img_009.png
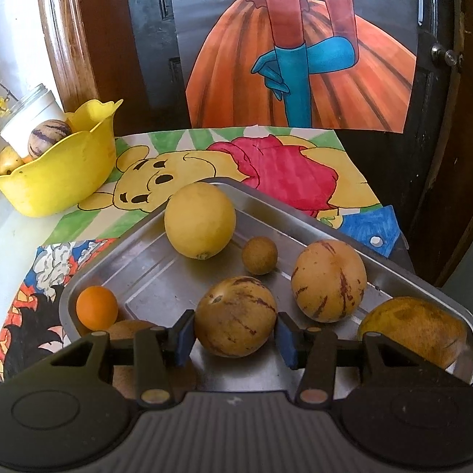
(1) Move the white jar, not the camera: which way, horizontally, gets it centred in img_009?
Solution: right
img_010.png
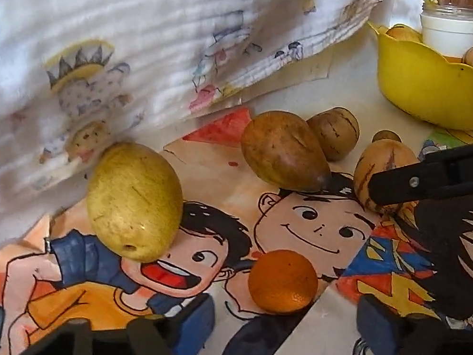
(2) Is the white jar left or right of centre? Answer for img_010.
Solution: right
